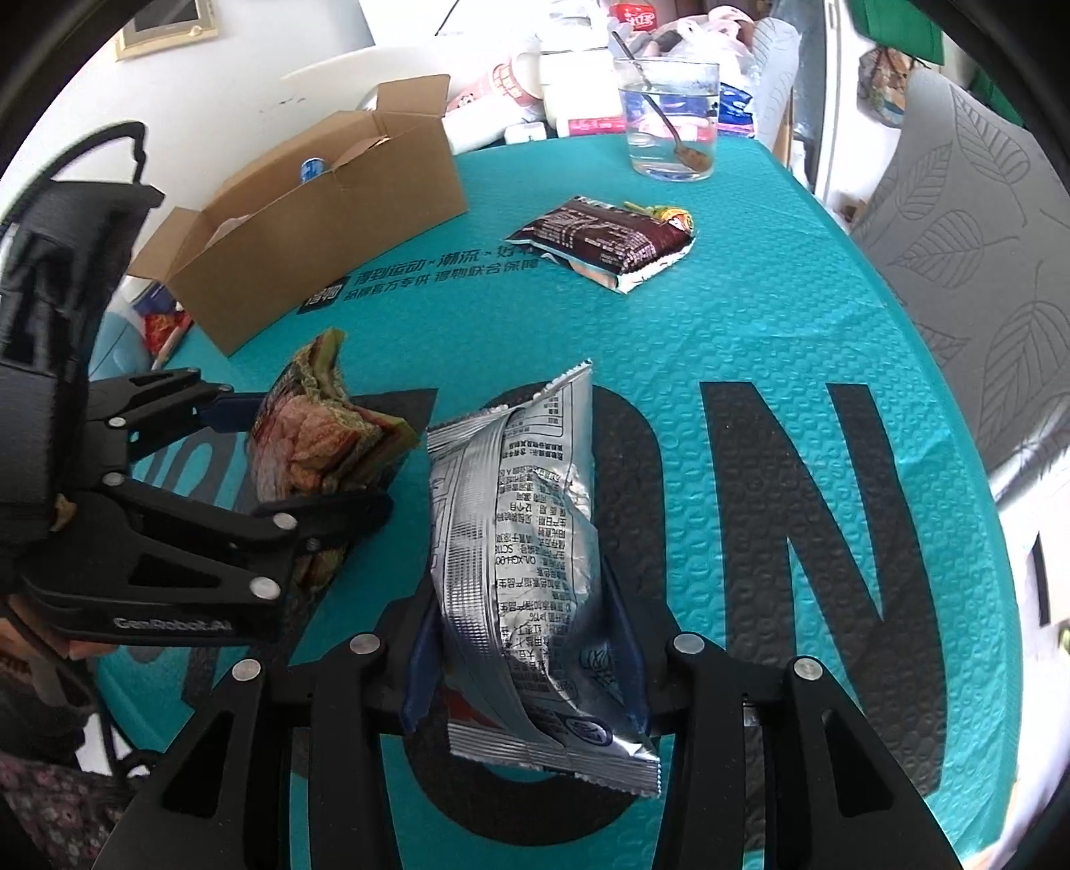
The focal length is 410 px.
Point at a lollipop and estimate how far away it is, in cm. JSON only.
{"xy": [665, 213], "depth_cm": 19.4}
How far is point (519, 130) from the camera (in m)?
0.366
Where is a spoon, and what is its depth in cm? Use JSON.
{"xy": [692, 158], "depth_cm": 24.4}
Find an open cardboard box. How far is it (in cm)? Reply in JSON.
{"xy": [321, 215], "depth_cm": 22.3}
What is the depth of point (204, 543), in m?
0.088
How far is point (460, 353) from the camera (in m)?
0.194
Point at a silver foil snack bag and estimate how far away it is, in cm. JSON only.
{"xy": [529, 555], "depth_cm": 8.9}
